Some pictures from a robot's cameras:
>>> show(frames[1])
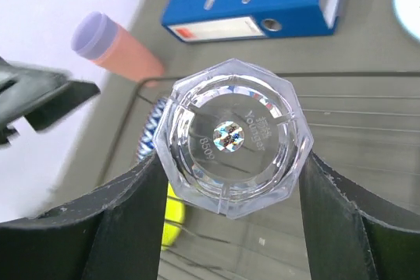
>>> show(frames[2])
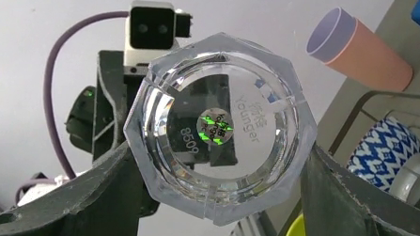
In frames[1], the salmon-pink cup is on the left.
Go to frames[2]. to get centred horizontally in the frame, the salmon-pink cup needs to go left.
